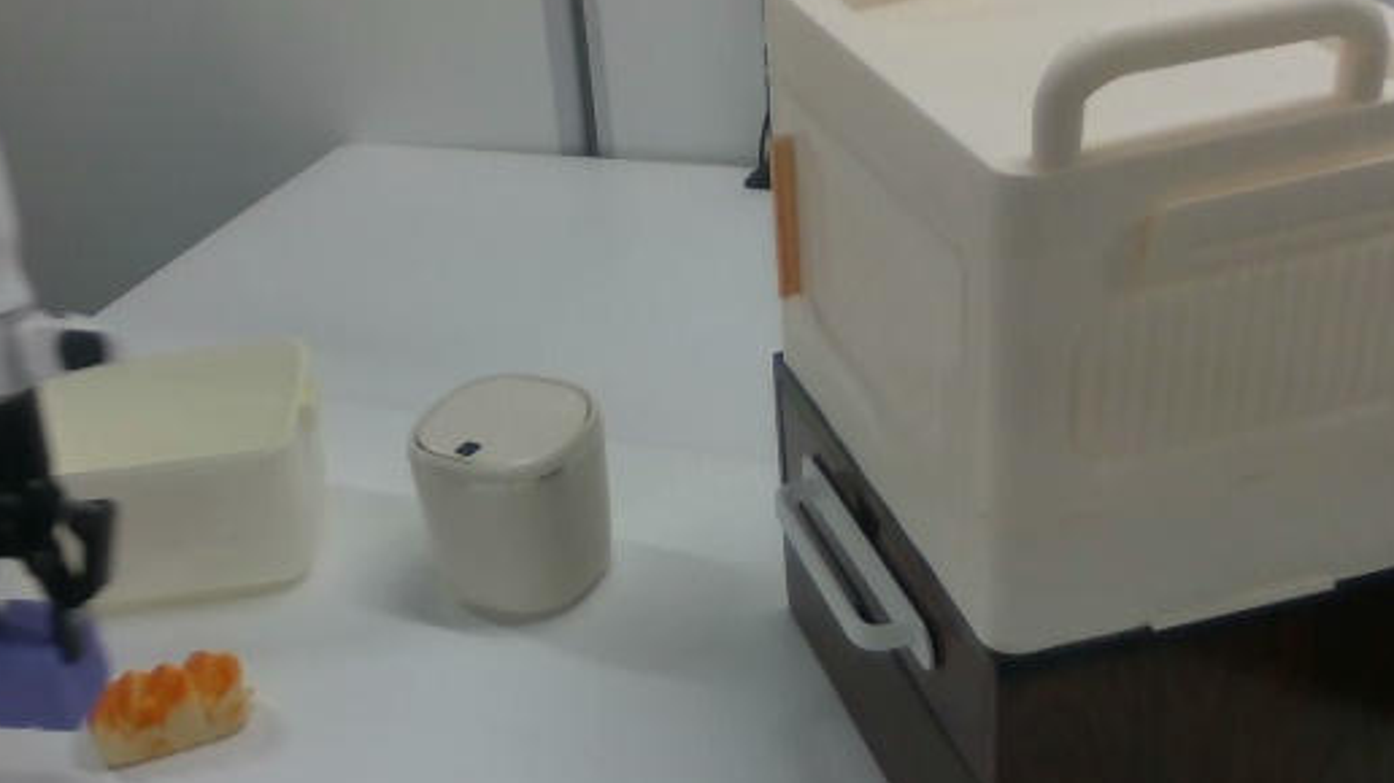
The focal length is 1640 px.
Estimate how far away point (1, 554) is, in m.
1.01
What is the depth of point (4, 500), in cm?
99.6
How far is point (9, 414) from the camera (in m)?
0.96
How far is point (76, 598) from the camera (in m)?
1.01
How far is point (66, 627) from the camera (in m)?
1.03
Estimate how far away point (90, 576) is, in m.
1.00
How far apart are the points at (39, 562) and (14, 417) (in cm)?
9.3
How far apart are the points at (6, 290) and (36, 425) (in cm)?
8.5
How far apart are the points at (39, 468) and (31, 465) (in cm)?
0.7
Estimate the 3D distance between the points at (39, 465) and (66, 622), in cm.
10.3
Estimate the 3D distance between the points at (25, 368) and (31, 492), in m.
0.08
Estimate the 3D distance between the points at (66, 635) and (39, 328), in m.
0.20
